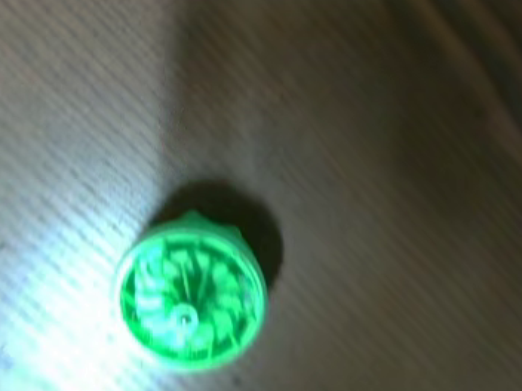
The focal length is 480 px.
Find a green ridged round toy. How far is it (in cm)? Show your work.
Location: (190, 277)
Endpoints: (157, 226), (225, 361)
Apparent span = sqrt((225 - 157)**2 + (361 - 226)**2) = 151 px
Real span ~ 5.2 cm
Distance from the camera = focal length * real span / apparent span = 480 * 5.2 / 151 = 16.5 cm
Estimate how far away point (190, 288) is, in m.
0.158
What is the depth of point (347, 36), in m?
0.153
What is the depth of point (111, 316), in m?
0.191
